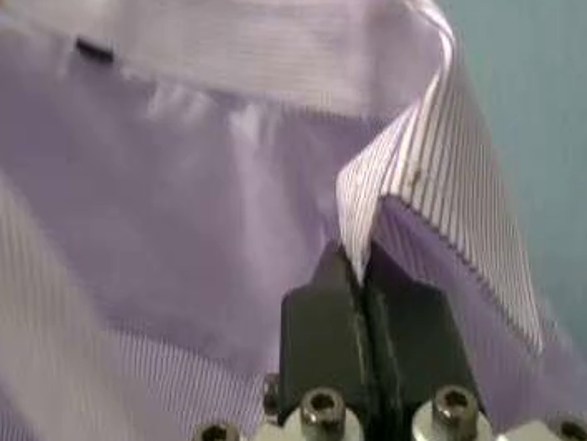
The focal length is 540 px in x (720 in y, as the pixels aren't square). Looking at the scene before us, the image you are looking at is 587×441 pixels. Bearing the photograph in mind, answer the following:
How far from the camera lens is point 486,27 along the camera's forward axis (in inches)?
17.17

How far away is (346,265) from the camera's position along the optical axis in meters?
0.14

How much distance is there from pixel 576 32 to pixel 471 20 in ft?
0.26

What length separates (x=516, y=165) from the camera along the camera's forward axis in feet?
1.47

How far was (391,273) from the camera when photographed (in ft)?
0.44

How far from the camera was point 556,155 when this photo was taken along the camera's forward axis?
427 mm

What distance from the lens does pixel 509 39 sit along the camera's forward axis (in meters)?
0.43

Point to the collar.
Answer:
(238, 44)

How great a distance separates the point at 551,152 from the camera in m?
0.43

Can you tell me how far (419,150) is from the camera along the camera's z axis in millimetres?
131

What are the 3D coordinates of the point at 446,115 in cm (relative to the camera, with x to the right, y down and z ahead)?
(3.8, -1.9, 13.5)

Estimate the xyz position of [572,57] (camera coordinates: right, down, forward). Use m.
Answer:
(0.206, -0.090, 0.403)
